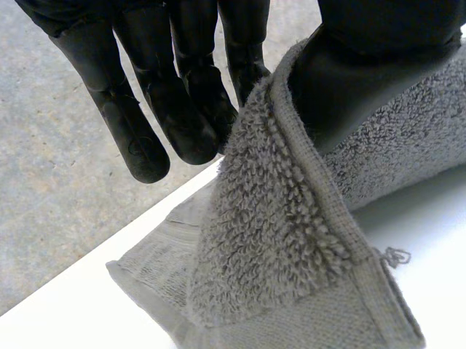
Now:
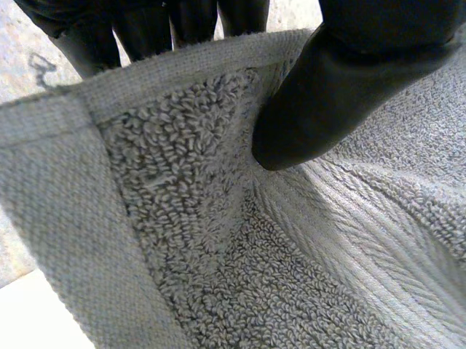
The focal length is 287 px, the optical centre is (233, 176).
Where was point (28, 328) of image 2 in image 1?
out of view
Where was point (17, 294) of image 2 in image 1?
out of view
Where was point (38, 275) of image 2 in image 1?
[11, 315]
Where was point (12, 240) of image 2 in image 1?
out of view
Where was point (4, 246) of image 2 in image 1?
out of view
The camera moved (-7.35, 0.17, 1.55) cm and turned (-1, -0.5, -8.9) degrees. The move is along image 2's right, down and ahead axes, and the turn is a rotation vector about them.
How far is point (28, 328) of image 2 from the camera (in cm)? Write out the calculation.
Match in image 1: out of view, so can't triangulate
Depth by eye ≈ 33.5 cm
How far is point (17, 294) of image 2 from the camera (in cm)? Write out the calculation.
Match in image 1: out of view, so can't triangulate
Depth by eye ≈ 40.9 cm
